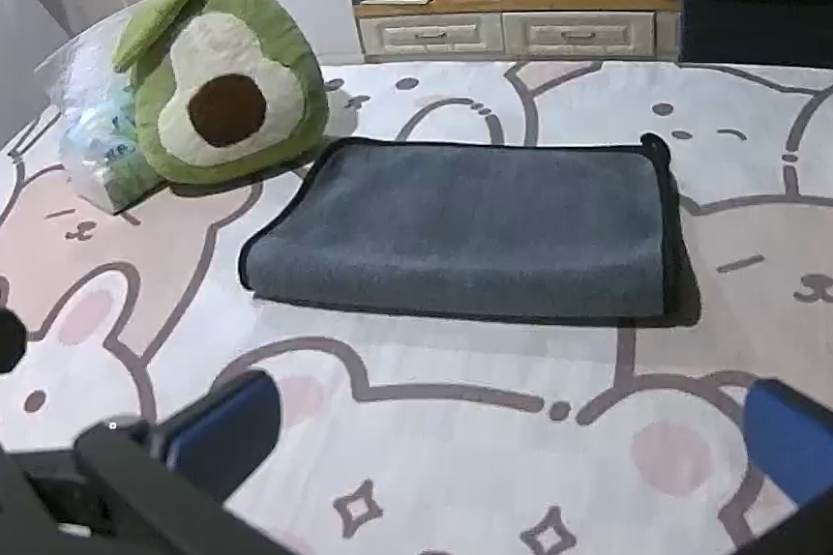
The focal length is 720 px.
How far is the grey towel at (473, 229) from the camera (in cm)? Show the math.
Actual span ≈ 30.1 cm
Endpoints: (259, 232), (679, 228)
Apparent span = √((679 - 259)² + (232 - 228)²) = 420 px
Distance from the camera = focal length × actual span / apparent span = 720 × 30.1 / 420 = 51.6 cm
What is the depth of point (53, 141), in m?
0.728
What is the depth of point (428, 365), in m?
0.430
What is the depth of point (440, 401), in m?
0.406
